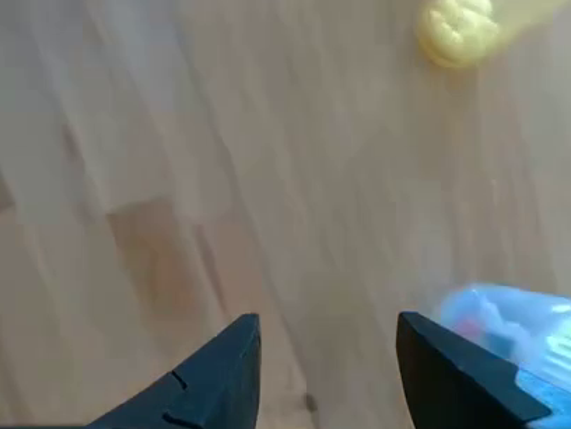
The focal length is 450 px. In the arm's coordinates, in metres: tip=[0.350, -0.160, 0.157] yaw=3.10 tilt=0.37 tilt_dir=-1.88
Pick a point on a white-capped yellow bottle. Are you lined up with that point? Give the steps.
White-capped yellow bottle: at (466, 27)
Where the gripper would land: (283, 283)
Error right in the image ≈ 0.038 m
Error up in the image ≈ 0.080 m
Image right, in the arm's axes = (cos(yaw), sin(yaw)) = (cos(3.10), sin(3.10)) = (-0.999, 0.042)
Image up, in the arm's axes = (-sin(yaw), cos(yaw)) = (-0.042, -0.999)
Move = error right × image right + error up × image up = 0.038 × (-0.999, 0.042) + 0.080 × (-0.042, -0.999) = (-0.041, -0.078) m
New position = tip + move = (0.350, -0.160) + (-0.041, -0.078) = (0.309, -0.238) m
Distance to move = √((-0.041)² + (-0.078)²) = 0.088 m
Lined up (within 0.02 m)? 0.088 ≥ 0.02, so no
